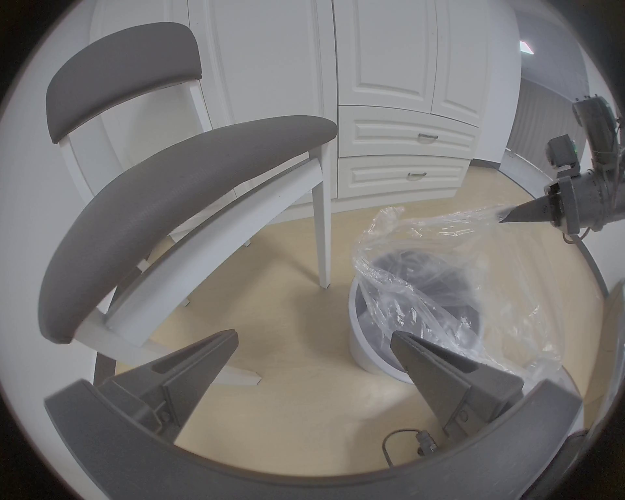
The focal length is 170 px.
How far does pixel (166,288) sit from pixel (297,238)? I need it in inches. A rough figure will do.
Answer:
23 inches
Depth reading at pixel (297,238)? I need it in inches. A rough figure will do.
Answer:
27 inches
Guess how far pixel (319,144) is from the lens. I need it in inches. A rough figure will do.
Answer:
7 inches
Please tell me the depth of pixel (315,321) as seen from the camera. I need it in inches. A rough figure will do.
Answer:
18 inches
